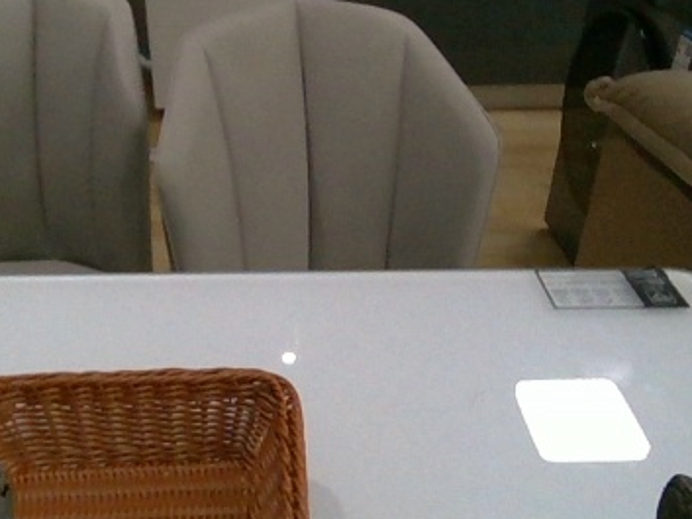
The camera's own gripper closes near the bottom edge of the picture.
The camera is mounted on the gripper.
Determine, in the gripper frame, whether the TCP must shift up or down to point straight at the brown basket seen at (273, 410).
For pointing at the brown basket seen at (273, 410), the required vertical shift in the gripper frame is down.

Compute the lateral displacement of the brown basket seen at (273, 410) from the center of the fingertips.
The TCP must translate sideways to align with the brown basket seen at (273, 410), by 8 mm to the left.

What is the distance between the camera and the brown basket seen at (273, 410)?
The estimated depth of the brown basket seen at (273, 410) from the camera is 530 mm.

